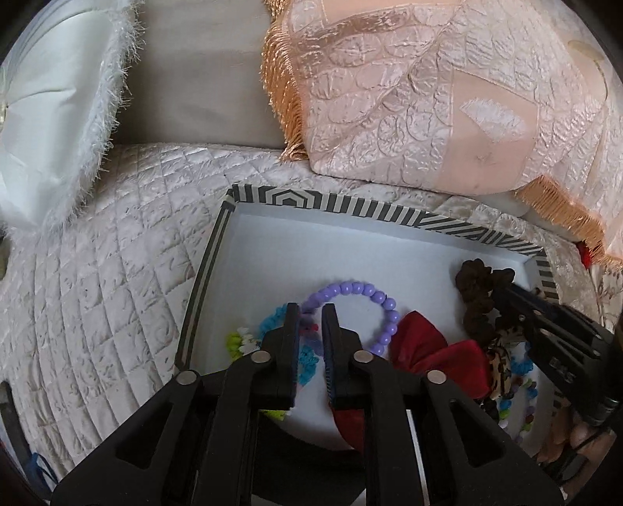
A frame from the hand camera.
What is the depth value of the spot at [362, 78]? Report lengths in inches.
Roughly 6.1 in.
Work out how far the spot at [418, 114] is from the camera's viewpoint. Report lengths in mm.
It's about 180 mm away.
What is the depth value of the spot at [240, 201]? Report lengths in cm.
Maybe 17.8 cm.
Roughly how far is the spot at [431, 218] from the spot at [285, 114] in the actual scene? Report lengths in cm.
It's about 16.4 cm.
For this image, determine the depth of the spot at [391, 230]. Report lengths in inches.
7.5 in, roughly.
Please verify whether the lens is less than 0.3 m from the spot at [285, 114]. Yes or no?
yes
